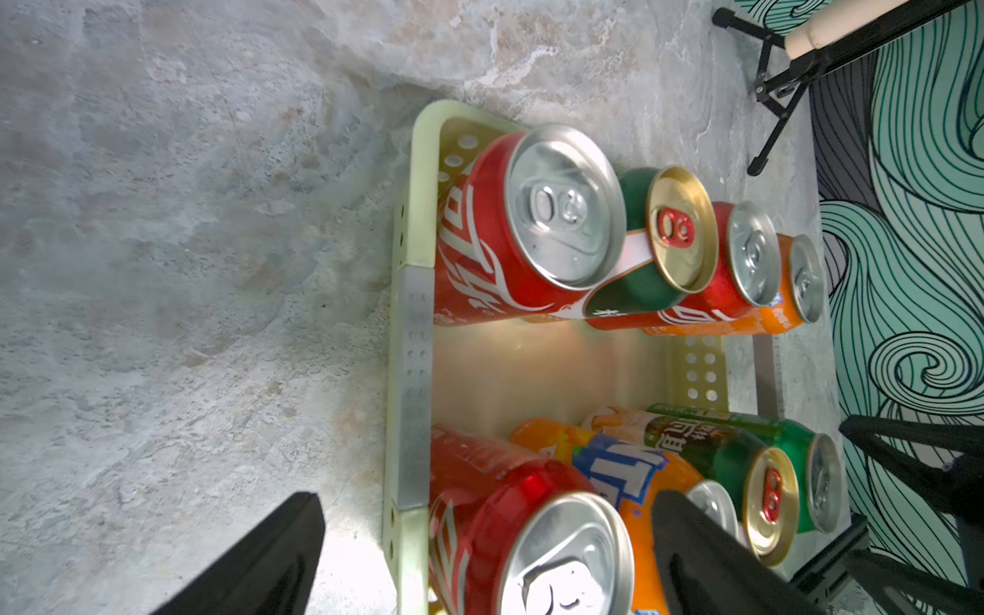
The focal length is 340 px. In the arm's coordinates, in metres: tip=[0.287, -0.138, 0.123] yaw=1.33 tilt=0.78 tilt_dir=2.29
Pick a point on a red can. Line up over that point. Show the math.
Red can: pixel (538, 538)
Where the gripper would land: (384, 437)
Gap right in the image ≈ 0.018 m
Gap up in the image ≈ -0.011 m
Image right, in the arm's axes = (cos(yaw), sin(yaw)) = (cos(1.33), sin(1.33)) = (0.238, 0.971)
Image up, in the arm's axes = (-sin(yaw), cos(yaw)) = (-0.971, 0.238)
Move = gap right × image right + gap up × image up = 0.018 × (0.238, 0.971) + (-0.011) × (-0.971, 0.238) = (0.015, 0.015) m
New position = tip + move = (0.287, -0.138) + (0.015, 0.015) = (0.302, -0.123) m
Distance to move = √(0.015² + 0.015²) = 0.021 m
Already lined up (within 0.02 m)? 0.021 ≥ 0.02, so no
